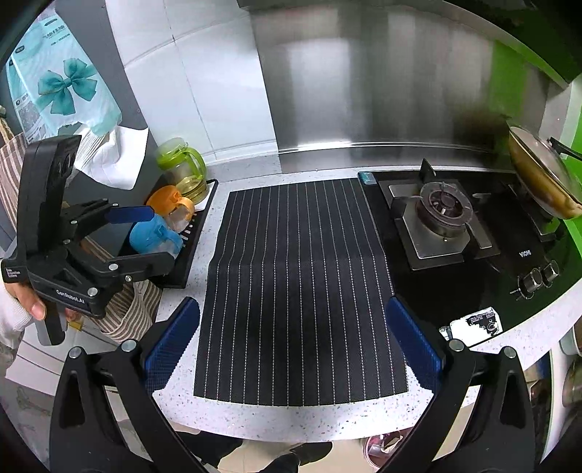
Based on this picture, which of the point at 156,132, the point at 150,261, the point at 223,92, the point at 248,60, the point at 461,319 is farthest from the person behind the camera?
the point at 156,132

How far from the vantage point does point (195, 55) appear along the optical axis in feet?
0.992

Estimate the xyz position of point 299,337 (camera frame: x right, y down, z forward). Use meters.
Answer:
(0.011, 0.142, 0.291)

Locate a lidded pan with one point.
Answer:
[542,175]

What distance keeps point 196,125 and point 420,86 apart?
0.507 metres

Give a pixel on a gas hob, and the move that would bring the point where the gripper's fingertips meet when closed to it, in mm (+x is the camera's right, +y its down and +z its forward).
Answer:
(444, 215), offset (277, -74, 208)

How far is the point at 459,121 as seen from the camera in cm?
38.4

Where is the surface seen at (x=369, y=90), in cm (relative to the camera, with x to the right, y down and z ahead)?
(16.1, -29.9, 37.0)

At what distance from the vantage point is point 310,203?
0.454 meters

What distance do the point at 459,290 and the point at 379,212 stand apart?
0.210 meters

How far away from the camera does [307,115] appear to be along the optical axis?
0.423m

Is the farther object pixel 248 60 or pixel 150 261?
pixel 248 60

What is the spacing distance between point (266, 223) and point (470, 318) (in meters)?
0.404

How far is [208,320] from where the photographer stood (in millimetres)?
322

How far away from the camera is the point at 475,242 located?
26.9cm

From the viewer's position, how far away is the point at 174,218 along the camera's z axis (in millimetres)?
428

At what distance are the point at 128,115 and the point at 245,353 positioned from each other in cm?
52.0

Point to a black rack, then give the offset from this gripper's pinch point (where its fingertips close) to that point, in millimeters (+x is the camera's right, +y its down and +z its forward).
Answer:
(189, 251), offset (-205, -5, 288)

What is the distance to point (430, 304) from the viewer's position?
0.917ft

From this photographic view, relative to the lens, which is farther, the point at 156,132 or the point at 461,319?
the point at 156,132
